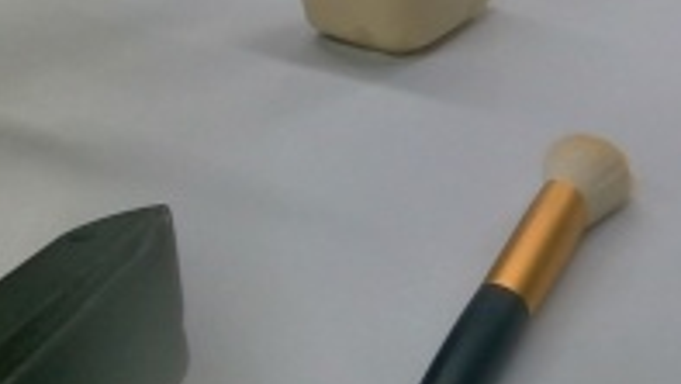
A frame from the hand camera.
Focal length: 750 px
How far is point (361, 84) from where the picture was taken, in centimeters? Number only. 35.2
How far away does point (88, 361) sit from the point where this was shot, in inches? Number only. 2.9
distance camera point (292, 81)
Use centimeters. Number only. 36.9
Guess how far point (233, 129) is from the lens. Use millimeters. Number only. 338
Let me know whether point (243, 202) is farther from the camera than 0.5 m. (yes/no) no
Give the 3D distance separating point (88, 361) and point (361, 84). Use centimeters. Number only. 28.7
